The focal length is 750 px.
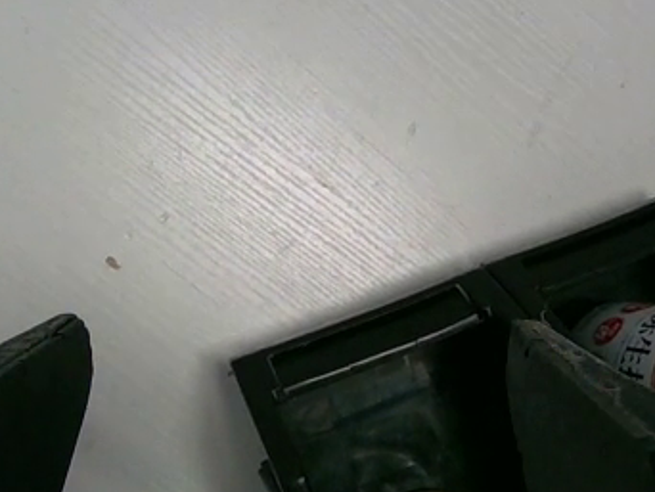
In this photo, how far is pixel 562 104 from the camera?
1.259ft

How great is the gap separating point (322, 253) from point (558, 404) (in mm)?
239

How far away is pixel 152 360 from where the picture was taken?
0.330m

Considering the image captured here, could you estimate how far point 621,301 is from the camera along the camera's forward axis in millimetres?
350

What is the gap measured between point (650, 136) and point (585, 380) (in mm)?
327

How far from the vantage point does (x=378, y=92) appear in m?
0.360

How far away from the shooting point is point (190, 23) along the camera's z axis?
1.111 ft

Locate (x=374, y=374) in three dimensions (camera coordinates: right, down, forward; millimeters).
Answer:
(22, 60, 352)

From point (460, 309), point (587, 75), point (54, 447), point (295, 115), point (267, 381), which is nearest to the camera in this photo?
point (54, 447)

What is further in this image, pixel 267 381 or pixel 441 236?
pixel 441 236

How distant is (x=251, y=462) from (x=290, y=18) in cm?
20.5

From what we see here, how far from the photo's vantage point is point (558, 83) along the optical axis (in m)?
0.383

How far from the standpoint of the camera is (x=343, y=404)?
34.9 cm

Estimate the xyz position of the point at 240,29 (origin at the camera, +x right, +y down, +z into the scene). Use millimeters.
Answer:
(-40, -99, 344)

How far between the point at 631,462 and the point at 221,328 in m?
0.264

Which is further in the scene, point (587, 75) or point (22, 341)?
point (587, 75)

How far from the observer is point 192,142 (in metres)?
0.337

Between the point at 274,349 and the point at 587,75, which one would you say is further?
the point at 587,75

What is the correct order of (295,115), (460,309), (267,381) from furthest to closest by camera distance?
(295,115)
(460,309)
(267,381)

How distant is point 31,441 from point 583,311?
284mm

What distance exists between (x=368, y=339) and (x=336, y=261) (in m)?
0.050

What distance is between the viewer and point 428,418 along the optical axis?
358 mm

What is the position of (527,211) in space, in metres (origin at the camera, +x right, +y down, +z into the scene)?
(0.100, -0.017, 0.377)
